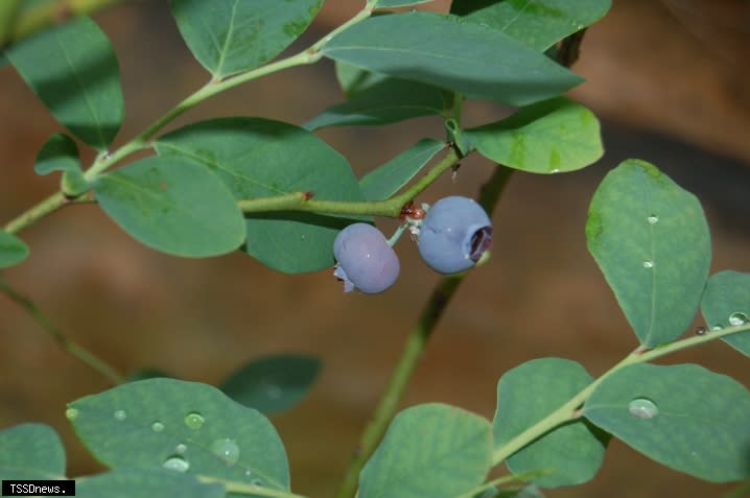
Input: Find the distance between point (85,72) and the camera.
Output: 22.2 cm
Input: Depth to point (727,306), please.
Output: 23.8 cm
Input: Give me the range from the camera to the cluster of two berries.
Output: 22.4 cm
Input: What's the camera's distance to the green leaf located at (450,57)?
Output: 20.6 cm
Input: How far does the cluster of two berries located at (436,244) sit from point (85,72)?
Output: 6.2 cm
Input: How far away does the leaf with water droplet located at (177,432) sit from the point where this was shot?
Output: 21.2 cm
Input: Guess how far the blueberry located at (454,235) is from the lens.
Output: 22.3 cm
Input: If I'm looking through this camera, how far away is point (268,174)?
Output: 22.7 cm
